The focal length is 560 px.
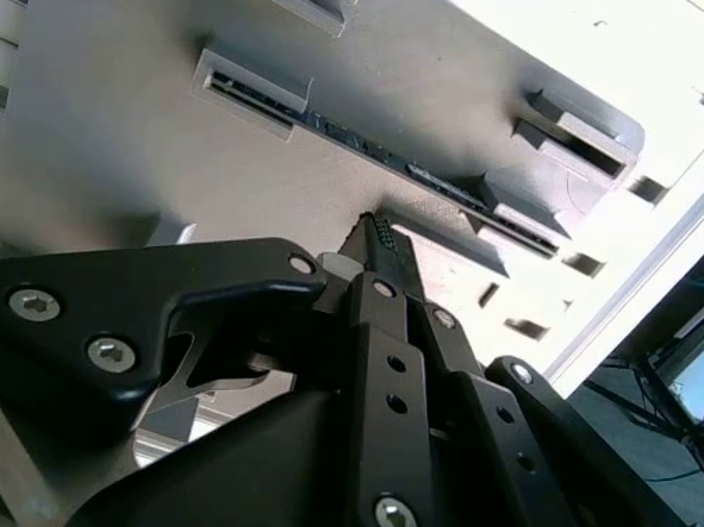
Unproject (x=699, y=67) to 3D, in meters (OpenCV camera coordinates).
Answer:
(0.126, -0.071, 0.207)

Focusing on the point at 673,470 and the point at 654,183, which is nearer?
the point at 654,183

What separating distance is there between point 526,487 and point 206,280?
6.2 centimetres

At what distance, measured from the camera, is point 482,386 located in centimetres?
10.2

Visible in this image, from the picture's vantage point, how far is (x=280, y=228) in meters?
0.224

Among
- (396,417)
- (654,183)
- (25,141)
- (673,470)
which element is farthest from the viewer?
(673,470)

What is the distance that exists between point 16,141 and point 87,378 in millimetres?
173

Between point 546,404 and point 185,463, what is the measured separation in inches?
3.03

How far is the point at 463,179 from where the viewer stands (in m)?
0.218

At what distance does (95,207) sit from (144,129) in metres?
0.040

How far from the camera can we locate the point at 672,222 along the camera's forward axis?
0.782 feet

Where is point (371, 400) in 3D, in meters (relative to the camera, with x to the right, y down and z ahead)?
(0.003, 0.021, 0.084)

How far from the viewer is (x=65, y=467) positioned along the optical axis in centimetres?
6.9

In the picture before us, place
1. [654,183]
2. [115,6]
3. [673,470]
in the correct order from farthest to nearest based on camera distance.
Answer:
[673,470]
[654,183]
[115,6]

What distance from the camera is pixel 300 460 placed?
0.076 m

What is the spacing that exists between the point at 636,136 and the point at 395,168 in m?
0.093

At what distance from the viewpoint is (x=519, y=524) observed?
72 millimetres

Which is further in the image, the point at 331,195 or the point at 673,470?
the point at 673,470

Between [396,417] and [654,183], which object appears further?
[654,183]

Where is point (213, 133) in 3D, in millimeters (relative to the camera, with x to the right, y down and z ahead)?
(-51, -48, 204)

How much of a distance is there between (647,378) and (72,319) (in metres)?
1.317

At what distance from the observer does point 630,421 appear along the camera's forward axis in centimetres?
149.8

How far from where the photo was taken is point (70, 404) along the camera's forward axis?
0.070m
